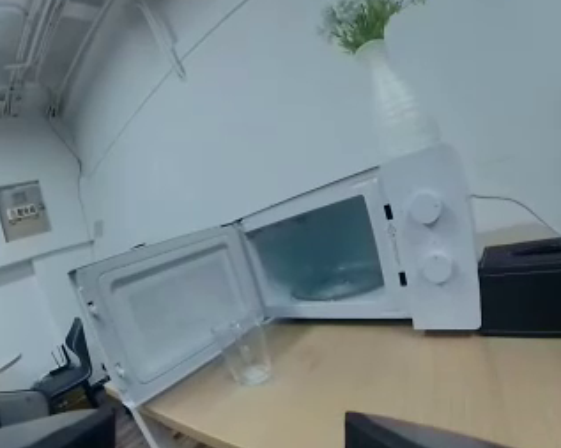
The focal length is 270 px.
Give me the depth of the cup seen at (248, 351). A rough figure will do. About 0.36 meters.
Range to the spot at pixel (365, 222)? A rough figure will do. About 0.70 meters.
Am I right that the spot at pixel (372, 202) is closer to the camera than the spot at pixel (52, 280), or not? Yep.
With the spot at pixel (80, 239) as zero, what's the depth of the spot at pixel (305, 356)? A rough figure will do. About -1.87 meters.
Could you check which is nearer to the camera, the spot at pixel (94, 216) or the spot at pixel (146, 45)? The spot at pixel (146, 45).
